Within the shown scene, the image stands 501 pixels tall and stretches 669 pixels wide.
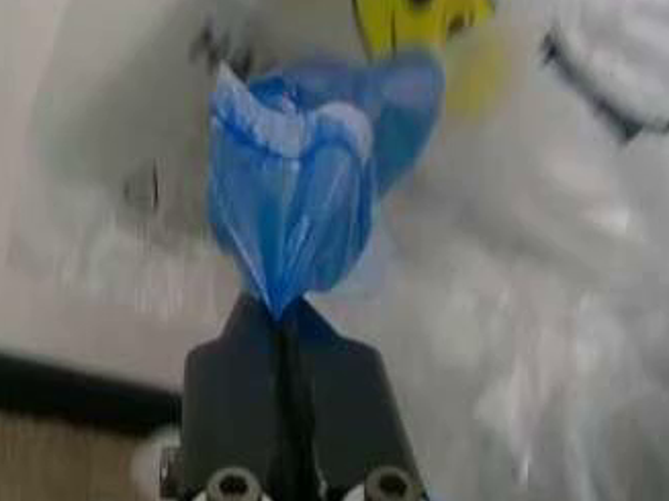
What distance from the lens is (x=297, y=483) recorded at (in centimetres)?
9.8

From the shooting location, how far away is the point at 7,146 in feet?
1.337

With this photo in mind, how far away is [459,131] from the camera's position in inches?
15.20

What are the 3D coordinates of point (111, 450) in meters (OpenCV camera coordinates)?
(-0.194, 0.131, 0.550)

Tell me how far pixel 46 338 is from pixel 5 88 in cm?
16.4

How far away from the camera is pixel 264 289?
12.9 centimetres

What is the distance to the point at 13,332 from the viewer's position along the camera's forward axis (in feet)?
1.573

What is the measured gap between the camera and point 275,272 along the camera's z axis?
12.8cm

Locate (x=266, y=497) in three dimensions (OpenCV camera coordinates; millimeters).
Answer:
(-9, 25, 89)

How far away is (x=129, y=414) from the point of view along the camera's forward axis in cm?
55.6

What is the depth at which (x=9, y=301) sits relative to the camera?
0.464m

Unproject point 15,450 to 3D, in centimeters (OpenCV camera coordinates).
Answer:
(-26.0, 12.2, 50.0)

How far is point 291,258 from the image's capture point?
0.127 metres
